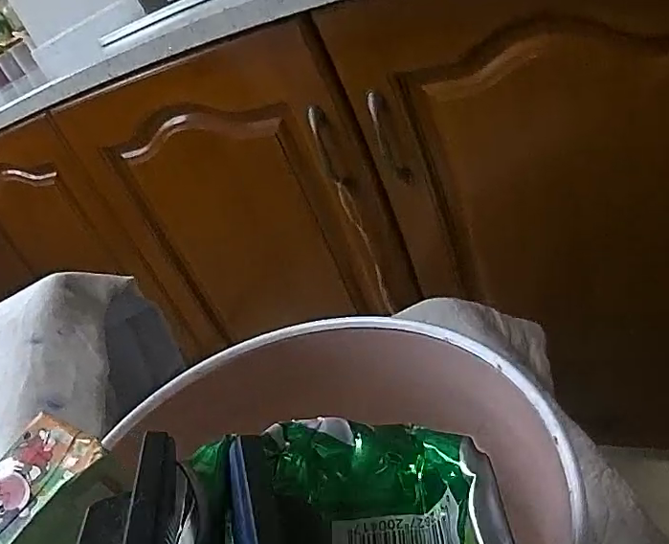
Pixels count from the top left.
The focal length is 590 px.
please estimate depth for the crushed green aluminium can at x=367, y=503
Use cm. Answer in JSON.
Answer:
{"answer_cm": 11.7}
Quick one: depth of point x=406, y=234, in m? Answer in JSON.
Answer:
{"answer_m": 0.705}
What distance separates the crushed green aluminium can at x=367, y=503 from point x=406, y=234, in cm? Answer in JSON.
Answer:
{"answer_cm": 60.1}
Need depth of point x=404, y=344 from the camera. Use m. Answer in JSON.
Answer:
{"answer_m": 0.238}
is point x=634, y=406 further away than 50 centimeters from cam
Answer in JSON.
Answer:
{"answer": true}
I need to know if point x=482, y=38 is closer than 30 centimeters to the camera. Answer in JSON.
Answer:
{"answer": false}
